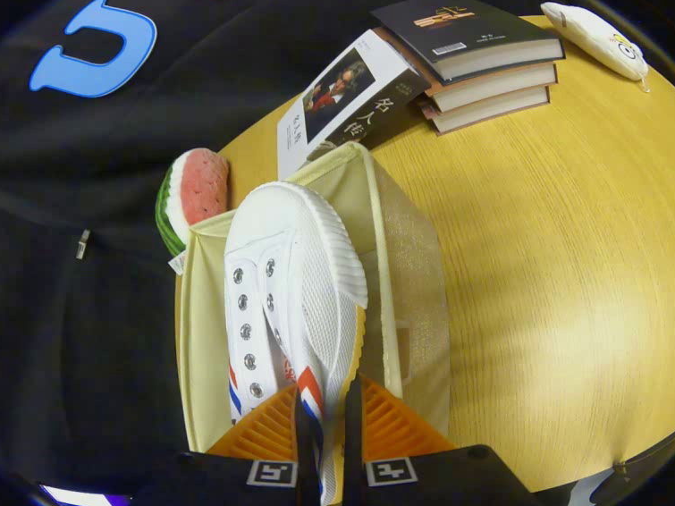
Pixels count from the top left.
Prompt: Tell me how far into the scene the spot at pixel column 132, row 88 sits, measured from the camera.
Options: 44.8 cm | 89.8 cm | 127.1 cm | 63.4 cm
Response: 44.8 cm

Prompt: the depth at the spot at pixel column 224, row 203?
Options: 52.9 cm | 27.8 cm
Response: 52.9 cm

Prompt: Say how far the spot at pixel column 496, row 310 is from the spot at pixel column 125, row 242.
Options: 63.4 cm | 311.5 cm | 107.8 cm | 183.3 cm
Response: 107.8 cm

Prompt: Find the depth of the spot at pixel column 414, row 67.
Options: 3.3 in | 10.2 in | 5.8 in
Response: 10.2 in

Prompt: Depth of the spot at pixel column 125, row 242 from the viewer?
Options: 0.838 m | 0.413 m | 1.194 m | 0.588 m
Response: 0.838 m

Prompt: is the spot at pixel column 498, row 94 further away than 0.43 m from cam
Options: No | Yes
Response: No

